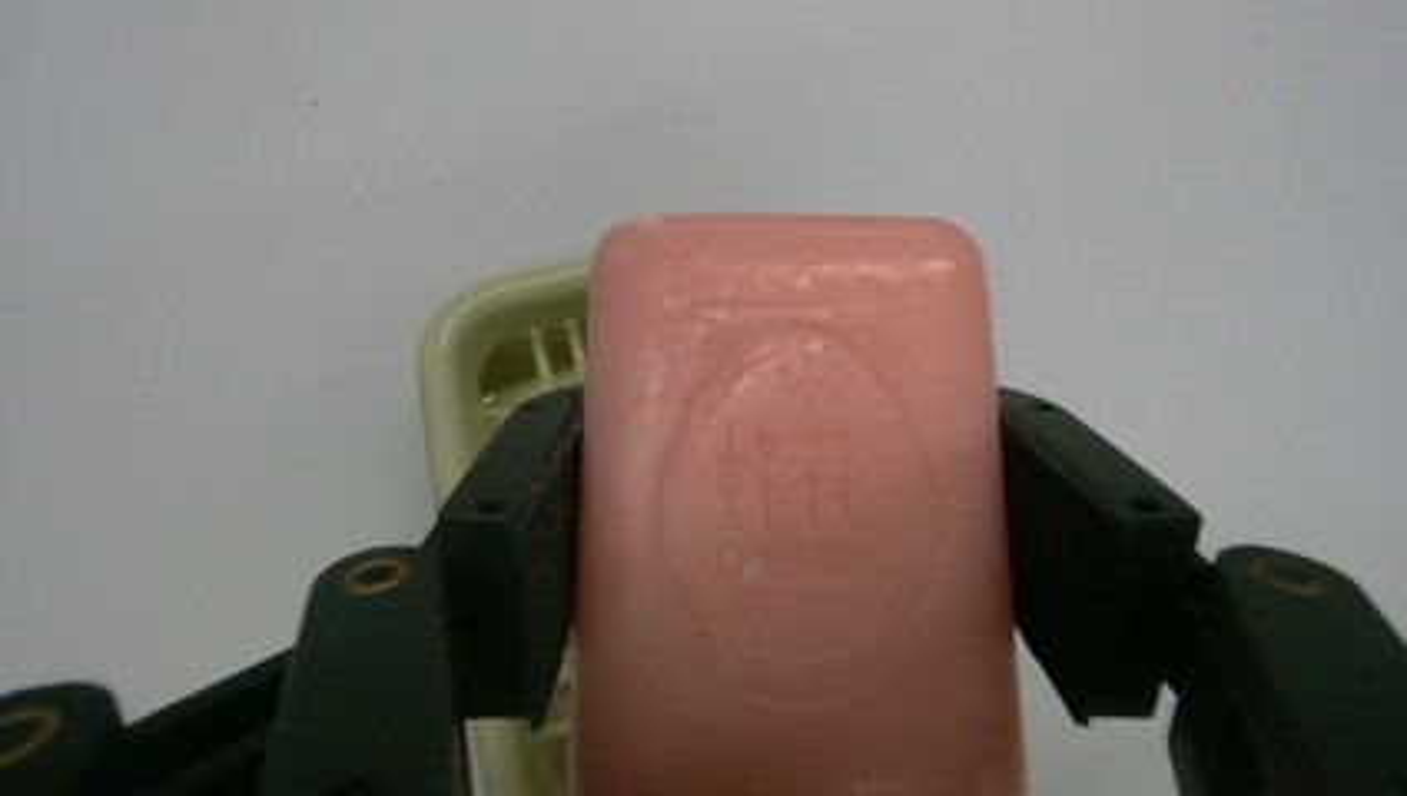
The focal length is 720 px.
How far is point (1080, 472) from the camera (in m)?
0.075
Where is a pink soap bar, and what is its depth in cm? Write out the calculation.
Location: (798, 661)
Opposite edges: (582, 505), (1000, 505)
Size in the image = 1000 − 582 = 418 px
Physical size ≈ 4.8 cm
Distance from the camera = focal length × physical size ÷ size in the image = 720 × 4.8 ÷ 418 = 8.3 cm
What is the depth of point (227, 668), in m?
0.160
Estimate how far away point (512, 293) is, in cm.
16.0
